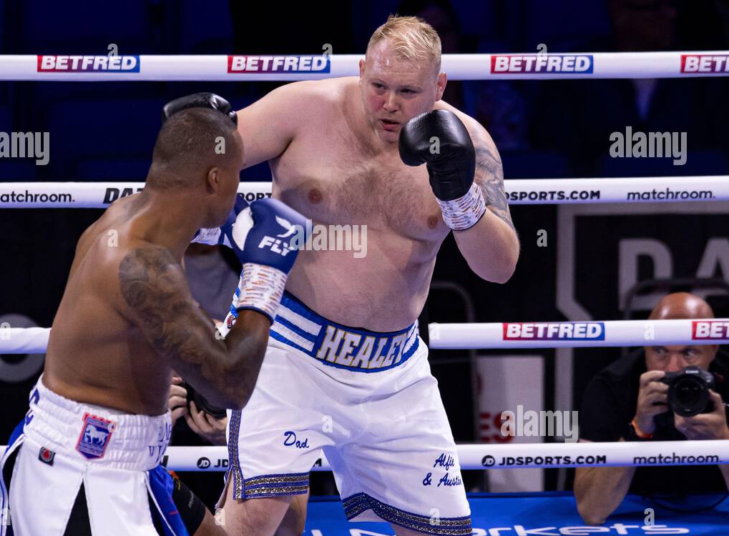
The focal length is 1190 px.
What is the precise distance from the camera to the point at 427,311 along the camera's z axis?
13.7ft

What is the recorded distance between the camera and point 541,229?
163 inches

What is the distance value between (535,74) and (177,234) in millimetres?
1355

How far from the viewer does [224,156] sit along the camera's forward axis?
8.17ft

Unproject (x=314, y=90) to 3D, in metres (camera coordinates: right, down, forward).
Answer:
(-0.13, -0.46, 3.09)

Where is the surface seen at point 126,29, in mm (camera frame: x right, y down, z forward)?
(-1081, -1083, 5376)

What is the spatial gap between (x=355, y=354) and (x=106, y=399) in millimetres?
739

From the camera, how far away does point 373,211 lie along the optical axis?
3014 mm

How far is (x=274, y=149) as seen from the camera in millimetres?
3017

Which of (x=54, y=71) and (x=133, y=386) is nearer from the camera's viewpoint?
(x=133, y=386)

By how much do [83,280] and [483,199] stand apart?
101 centimetres

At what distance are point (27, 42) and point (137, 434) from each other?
11.1 feet

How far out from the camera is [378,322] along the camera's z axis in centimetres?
300

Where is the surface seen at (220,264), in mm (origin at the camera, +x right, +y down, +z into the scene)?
(-484, -13, 3991)

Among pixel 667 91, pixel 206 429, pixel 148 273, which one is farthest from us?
pixel 667 91

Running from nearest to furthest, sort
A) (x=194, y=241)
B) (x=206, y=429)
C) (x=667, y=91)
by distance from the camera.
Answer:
1. (x=194, y=241)
2. (x=206, y=429)
3. (x=667, y=91)

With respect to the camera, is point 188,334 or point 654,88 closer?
point 188,334

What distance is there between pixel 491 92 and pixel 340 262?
7.10 ft

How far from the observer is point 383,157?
305 cm

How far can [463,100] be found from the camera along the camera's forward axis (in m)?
5.11

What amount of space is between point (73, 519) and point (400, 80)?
4.27ft

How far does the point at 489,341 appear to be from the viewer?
3.33m

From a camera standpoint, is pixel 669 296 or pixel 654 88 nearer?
pixel 669 296
